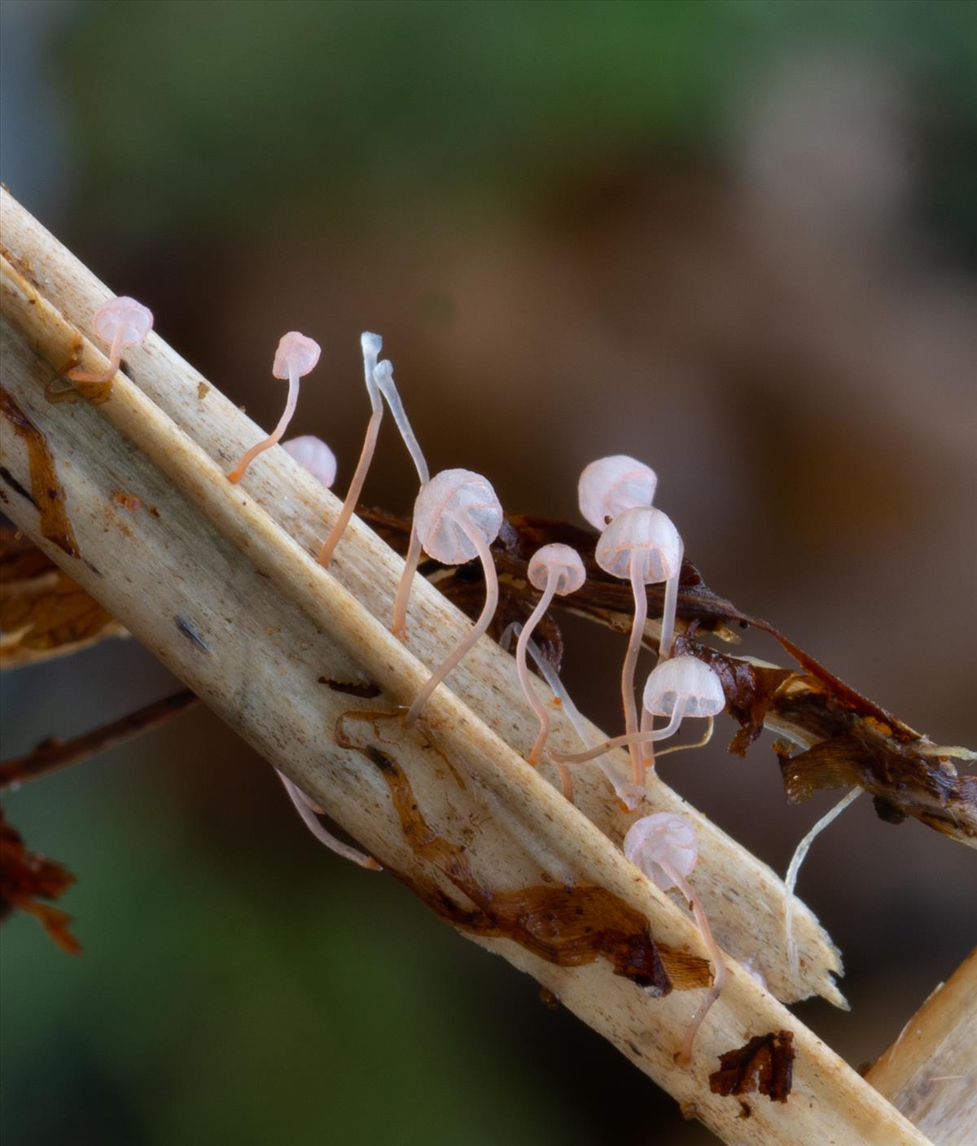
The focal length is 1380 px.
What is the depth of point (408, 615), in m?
0.052
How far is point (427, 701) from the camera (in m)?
0.048
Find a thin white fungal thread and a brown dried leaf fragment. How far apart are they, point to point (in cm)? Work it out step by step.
Thin white fungal thread: pixel (795, 873), depth ≈ 5.2 cm
Brown dried leaf fragment: pixel (525, 908), depth ≈ 4.8 cm
Difference across the image ≈ 1.0 cm
Depth difference = 5.2 - 4.8 = 0.4 cm
Straight-line distance = √(difference across the image² + depth difference²) = √(1.0² + 0.4²) = 1.1 cm
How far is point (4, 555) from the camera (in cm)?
6.3
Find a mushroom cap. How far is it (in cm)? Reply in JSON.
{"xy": [449, 512], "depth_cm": 4.7}
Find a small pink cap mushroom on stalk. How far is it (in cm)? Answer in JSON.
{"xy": [642, 566], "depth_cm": 5.0}
